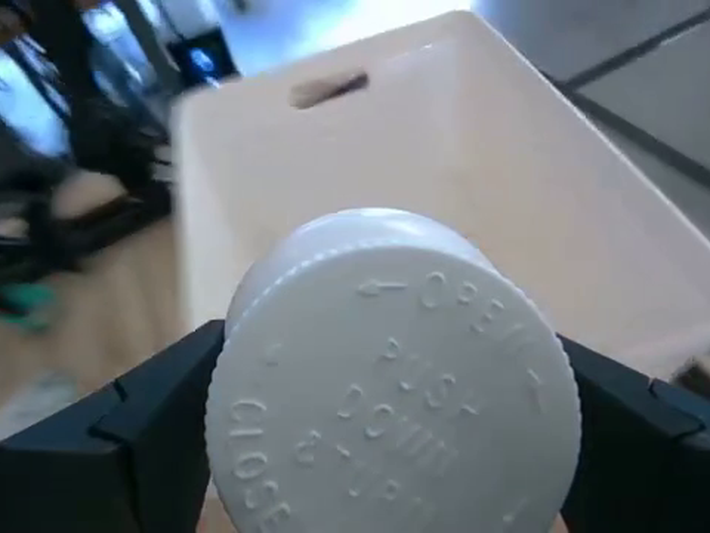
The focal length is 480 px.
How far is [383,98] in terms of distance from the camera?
19.02 inches

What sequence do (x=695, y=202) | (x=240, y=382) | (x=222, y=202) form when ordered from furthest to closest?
1. (x=695, y=202)
2. (x=222, y=202)
3. (x=240, y=382)

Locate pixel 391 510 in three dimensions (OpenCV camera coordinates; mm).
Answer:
(5, 36, 72)

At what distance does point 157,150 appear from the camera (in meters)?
0.613

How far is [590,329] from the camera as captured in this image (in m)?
0.385

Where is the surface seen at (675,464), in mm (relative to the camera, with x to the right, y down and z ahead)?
(41, 25, 63)

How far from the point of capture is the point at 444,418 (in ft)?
0.234

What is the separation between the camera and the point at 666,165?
1.709 meters

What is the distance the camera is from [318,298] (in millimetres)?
70

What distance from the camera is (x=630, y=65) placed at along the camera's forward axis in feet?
6.593

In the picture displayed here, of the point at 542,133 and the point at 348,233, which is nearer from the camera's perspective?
the point at 348,233

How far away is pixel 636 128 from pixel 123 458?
6.970ft

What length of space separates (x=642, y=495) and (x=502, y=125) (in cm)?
40.1

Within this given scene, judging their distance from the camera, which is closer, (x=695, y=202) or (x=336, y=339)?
(x=336, y=339)

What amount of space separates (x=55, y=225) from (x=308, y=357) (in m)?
0.681

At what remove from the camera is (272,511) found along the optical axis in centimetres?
7.0

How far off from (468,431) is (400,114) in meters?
0.466

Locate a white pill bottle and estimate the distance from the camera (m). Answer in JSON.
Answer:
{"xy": [392, 393], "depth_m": 0.071}
